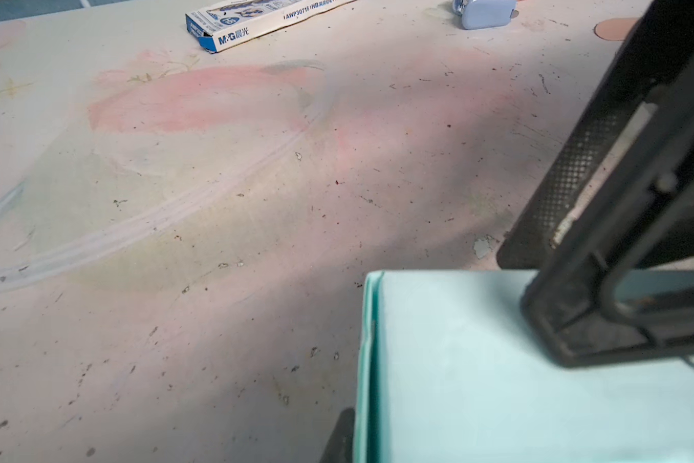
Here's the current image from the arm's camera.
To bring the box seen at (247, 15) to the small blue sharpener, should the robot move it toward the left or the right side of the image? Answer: right
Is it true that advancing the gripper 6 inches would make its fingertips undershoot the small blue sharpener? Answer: yes
